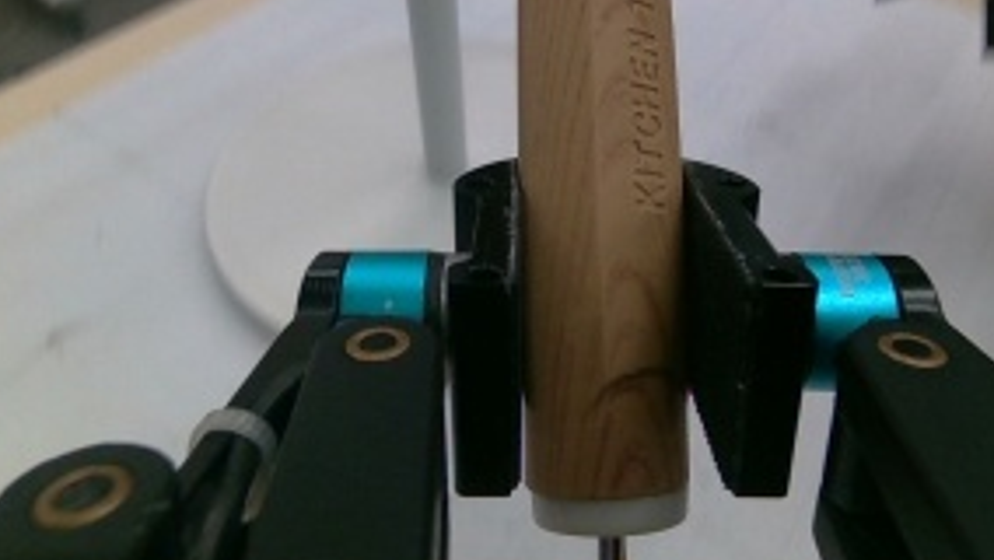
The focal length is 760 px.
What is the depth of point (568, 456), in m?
0.079
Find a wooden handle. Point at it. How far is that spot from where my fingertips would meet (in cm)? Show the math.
Where the fingertips would meet: pixel (590, 242), depth ≈ 11.4 cm
Wooden handle: pixel (600, 106), depth ≈ 8.6 cm
Forward = object depth − fingertip depth = 8.6 − 11.4 = -2.8 cm
Right of the fingertips ≈ -0.1 cm
Down from the fingertips ≈ -1.7 cm
Total distance = √(forward² + right² + down²) = √((-2.8)² + (-0.1)² + (-1.7)²) = 3.3 cm
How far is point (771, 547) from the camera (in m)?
0.240
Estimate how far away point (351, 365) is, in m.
0.061
